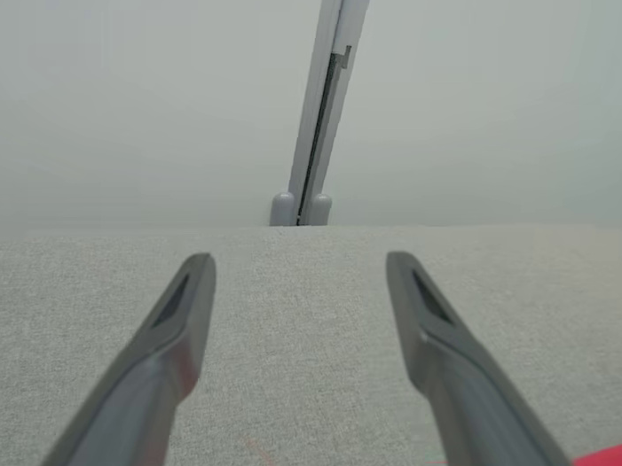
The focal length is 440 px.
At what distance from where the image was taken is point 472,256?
0.473m

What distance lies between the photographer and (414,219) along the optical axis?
91.1 cm

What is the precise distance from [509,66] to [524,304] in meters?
0.527

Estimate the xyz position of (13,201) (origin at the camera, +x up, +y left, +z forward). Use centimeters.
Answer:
(4.9, 46.1, 67.2)

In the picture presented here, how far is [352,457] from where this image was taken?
251 mm

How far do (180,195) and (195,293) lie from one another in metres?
0.685

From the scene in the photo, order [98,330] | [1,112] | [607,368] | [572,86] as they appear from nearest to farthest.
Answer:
[98,330] → [607,368] → [1,112] → [572,86]

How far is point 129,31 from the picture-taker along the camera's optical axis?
0.583 m

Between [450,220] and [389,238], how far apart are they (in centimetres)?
49.9

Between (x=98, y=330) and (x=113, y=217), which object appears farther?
(x=113, y=217)

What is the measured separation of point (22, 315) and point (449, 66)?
0.699 m

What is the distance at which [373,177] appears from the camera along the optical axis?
822mm

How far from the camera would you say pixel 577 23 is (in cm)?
74.5

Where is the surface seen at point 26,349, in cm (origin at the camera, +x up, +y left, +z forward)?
(-7.6, 18.4, 28.0)

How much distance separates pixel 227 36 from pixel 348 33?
18.1 centimetres

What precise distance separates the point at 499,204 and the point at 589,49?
0.334m

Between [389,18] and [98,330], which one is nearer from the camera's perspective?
[98,330]

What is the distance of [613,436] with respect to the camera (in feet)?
0.958

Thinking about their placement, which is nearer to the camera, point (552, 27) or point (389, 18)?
point (389, 18)

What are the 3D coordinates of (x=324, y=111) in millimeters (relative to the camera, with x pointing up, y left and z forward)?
(204, -24, 731)

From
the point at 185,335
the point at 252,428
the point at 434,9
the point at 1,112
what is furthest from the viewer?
the point at 434,9

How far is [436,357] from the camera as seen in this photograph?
0.248 feet

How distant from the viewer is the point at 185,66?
2.052ft
